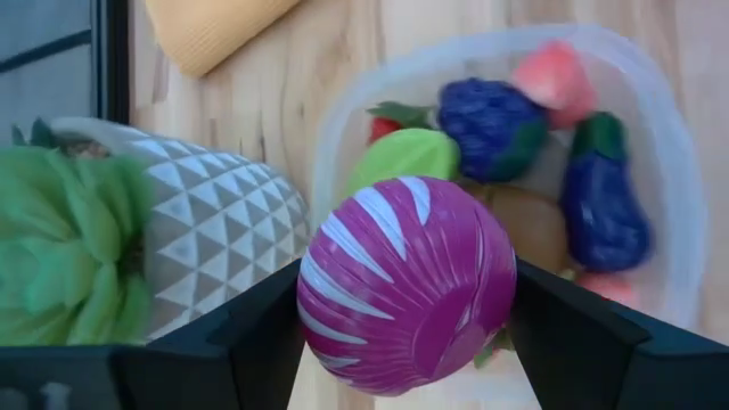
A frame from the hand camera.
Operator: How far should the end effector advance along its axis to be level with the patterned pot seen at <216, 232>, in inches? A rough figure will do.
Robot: 2 in
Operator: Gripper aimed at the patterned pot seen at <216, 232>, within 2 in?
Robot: no
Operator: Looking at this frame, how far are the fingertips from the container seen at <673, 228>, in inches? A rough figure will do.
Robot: 6 in
